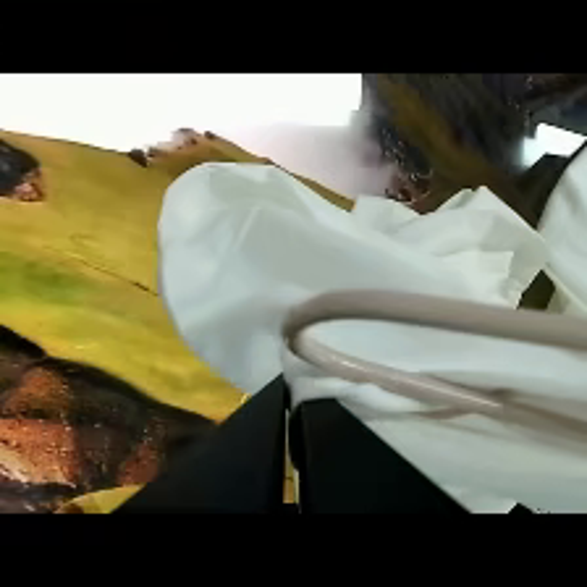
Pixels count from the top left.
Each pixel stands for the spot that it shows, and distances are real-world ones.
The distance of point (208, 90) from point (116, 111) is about 6 centimeters.
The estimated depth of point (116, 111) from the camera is 37 centimeters.
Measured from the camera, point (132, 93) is 37 centimeters away.
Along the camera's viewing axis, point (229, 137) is 40 centimeters out.
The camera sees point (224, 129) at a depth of 40 centimeters.
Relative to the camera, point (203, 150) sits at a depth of 39 centimeters.
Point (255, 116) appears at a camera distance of 41 centimeters.
